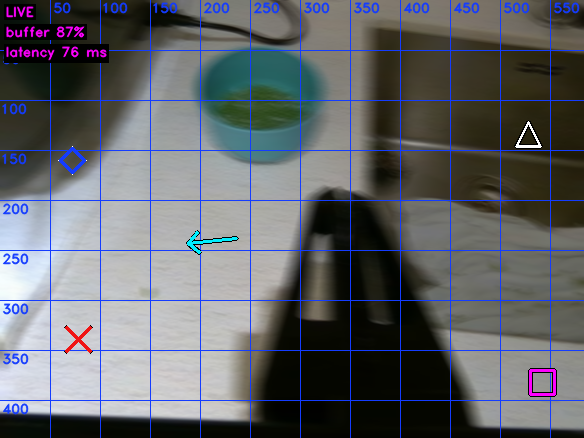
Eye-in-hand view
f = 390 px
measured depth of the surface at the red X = 0.27 meters
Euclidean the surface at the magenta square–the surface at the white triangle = 0.45 meters
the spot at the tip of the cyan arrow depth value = 0.31 meters
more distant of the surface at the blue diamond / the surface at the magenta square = The surface at the blue diamond
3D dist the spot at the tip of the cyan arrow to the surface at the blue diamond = 0.13 meters
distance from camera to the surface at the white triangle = 0.59 meters
